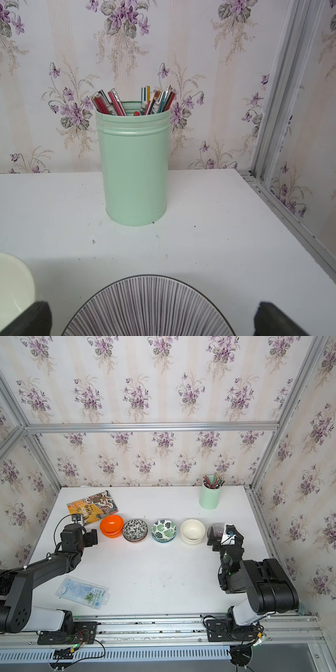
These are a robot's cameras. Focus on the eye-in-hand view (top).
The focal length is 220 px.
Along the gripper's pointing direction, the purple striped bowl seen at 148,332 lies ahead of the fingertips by 44 millimeters.
